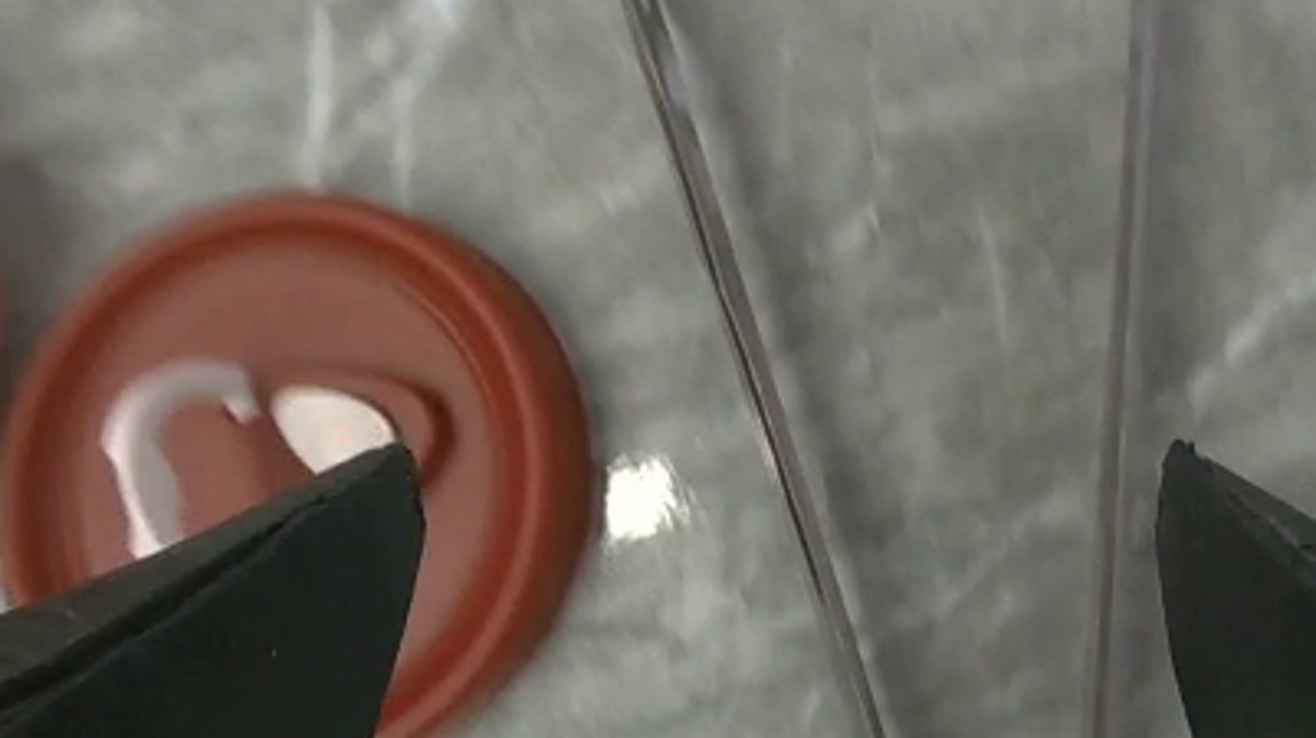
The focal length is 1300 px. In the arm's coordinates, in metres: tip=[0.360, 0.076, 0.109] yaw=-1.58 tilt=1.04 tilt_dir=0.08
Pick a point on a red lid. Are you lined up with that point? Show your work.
Red lid: pixel (270, 296)
Spot straight below the gripper: (878, 505)
Gap right in the image ≈ -0.116 m
Gap up in the image ≈ 0.040 m
Image right, in the arm's axes = (cos(yaw), sin(yaw)) = (cos(-1.58), sin(-1.58)) = (-0.009, -1.000)
Image up, in the arm's axes = (-sin(yaw), cos(yaw)) = (1.000, -0.009)
Move = gap right × image right + gap up × image up = -0.116 × (-0.009, -1.000) + 0.040 × (1.000, -0.009) = (0.041, 0.116) m
Target = tip + move = (0.360, 0.076) + (0.041, 0.116) = (0.401, 0.192) m
Distance to move = √(0.041² + 0.116²) = 0.123 m
Lined up (within 0.02 m)? 0.123 ≥ 0.02, so no
